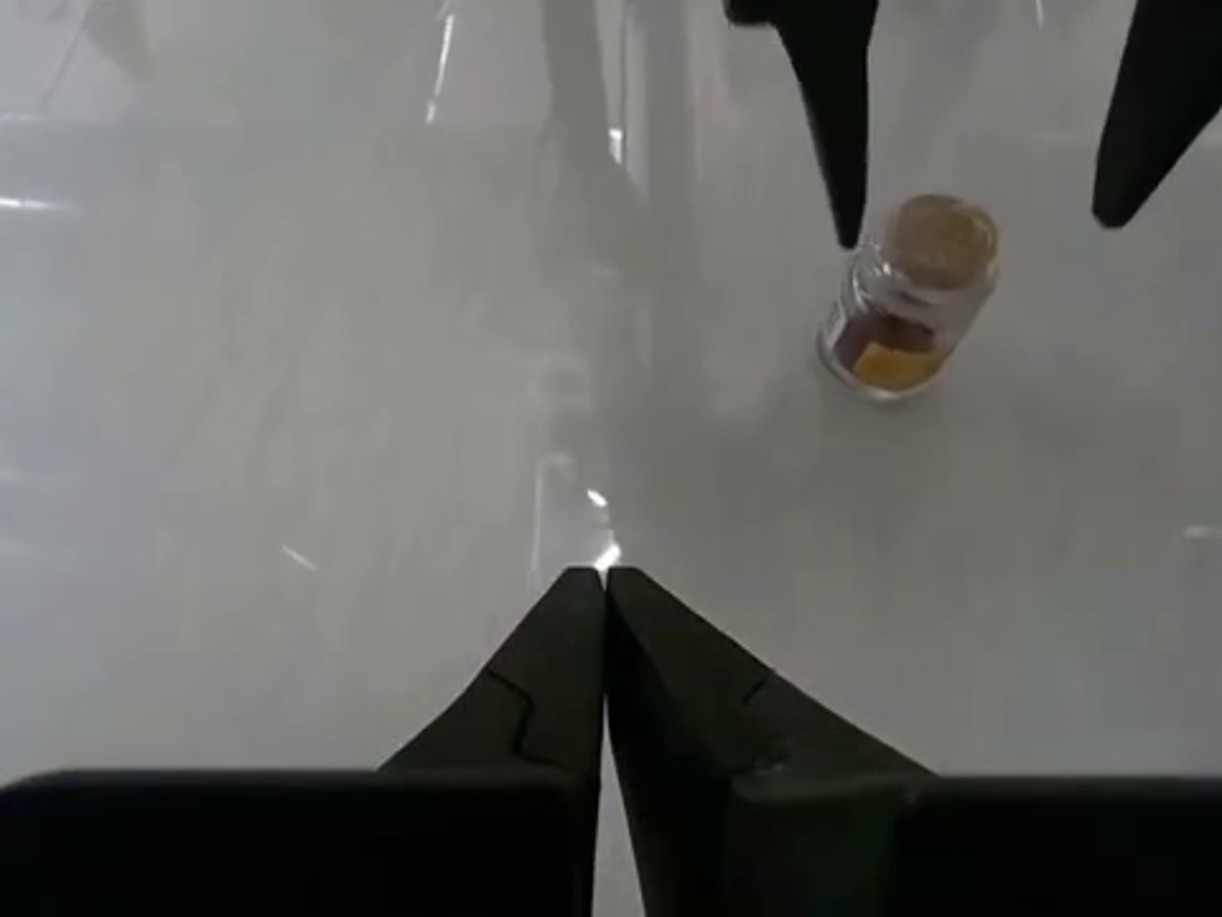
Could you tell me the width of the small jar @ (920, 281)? Approx. 4cm.
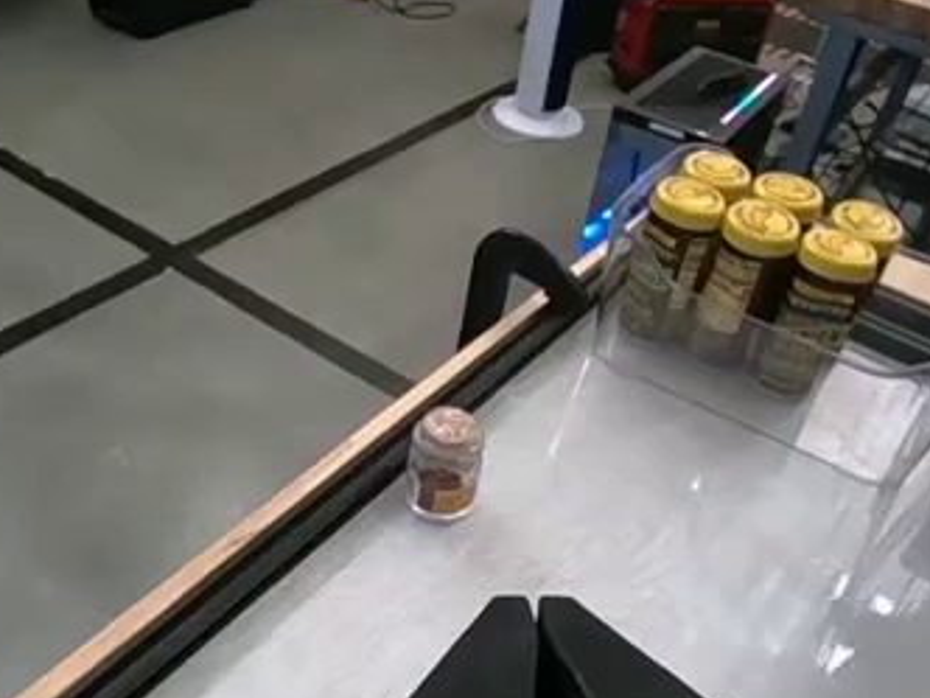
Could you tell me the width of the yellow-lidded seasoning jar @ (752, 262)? Approx. 5cm.
